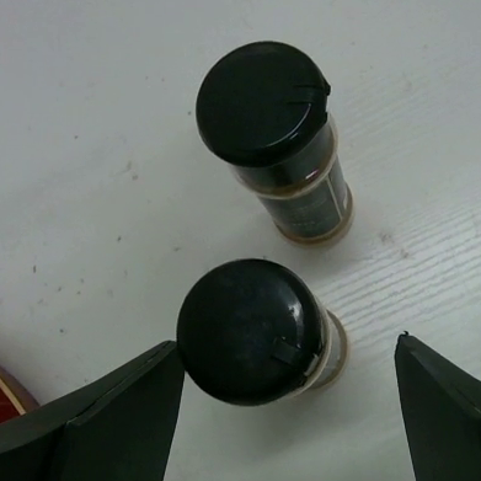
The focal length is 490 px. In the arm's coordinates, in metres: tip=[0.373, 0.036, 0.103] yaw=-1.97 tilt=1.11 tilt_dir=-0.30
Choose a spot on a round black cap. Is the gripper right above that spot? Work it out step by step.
Round black cap: at (249, 322)
Where the gripper would land: (288, 349)
Error right in the image ≈ -0.006 m
Error up in the image ≈ 0.005 m
Image right, in the arm's axes = (cos(yaw), sin(yaw)) = (cos(-1.97), sin(-1.97)) = (-0.389, -0.921)
Image up, in the arm's axes = (-sin(yaw), cos(yaw)) = (0.921, -0.389)
Move = error right * image right + error up * image up = -0.006 * (-0.389, -0.921) + 0.005 * (0.921, -0.389) = (0.007, 0.004) m
New position = tip + move = (0.373, 0.036) + (0.007, 0.004) = (0.380, 0.040) m
Length of the move = sqrt(0.007^2 + 0.004^2) = 0.008 m
Lined up (within 0.02 m)? 0.008 < 0.02, so yes
